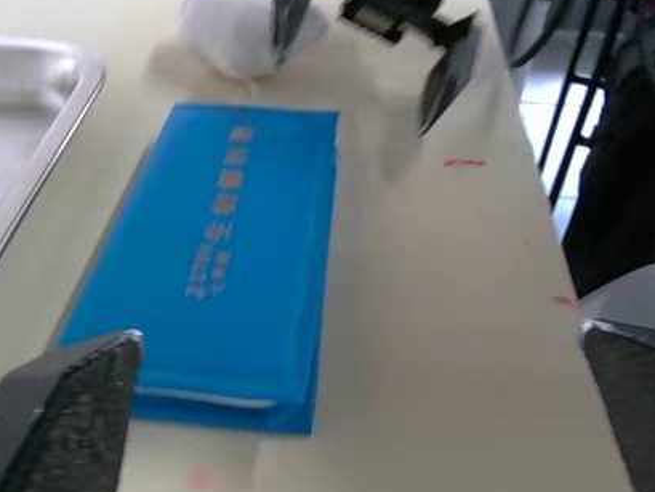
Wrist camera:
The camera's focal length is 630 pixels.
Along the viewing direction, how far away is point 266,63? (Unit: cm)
From the viewpoint of this photo, point 266,63 is 36.1 cm away.
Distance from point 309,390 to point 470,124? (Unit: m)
Straight-line distance, point 470,124 to point 309,390: 0.199 m.
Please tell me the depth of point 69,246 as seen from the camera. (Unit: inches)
In this image, the depth of point 69,246 is roughly 10.4 in.
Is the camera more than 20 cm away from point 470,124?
yes
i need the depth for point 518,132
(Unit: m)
Point 518,132 sits 0.338 m from the camera.
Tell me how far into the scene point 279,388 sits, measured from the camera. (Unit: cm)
The distance between the lens and point 279,388 is 18.7 cm.
